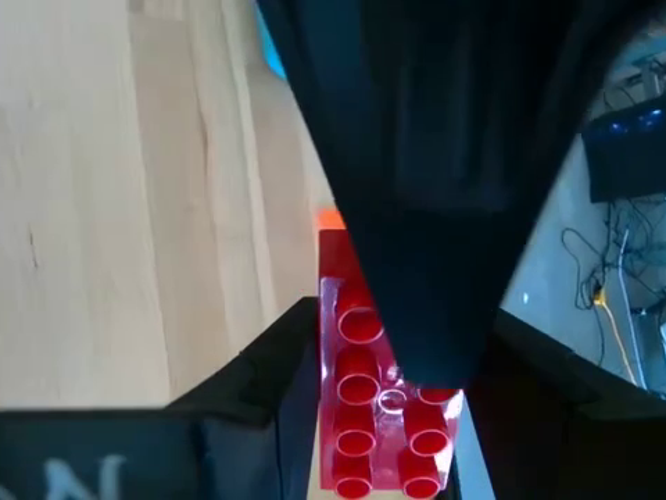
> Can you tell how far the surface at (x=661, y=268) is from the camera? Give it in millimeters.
Around 3138 mm.
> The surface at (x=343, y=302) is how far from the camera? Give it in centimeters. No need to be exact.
9 cm from the camera.
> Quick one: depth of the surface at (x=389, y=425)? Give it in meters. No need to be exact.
I'd say 0.10 m.
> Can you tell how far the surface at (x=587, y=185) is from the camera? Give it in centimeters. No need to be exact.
Around 273 cm.
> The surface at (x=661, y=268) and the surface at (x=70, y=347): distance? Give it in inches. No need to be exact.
About 149 in.
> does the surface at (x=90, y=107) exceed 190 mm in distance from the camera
yes
